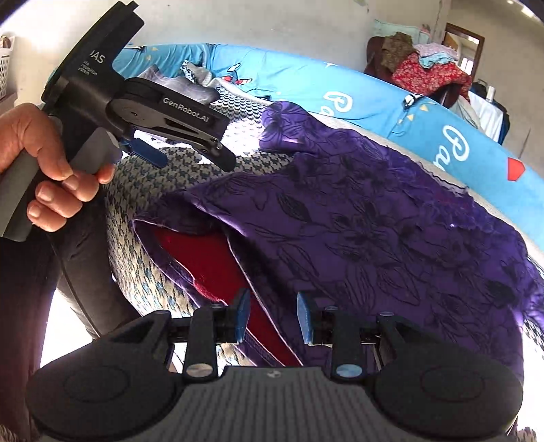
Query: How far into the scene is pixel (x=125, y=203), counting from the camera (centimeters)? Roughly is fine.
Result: 29 cm
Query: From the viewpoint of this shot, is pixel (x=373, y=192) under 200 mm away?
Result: Nope
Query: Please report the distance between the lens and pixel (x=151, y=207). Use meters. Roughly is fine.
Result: 0.27 m
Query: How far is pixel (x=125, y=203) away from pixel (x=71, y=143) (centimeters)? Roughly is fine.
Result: 18 cm
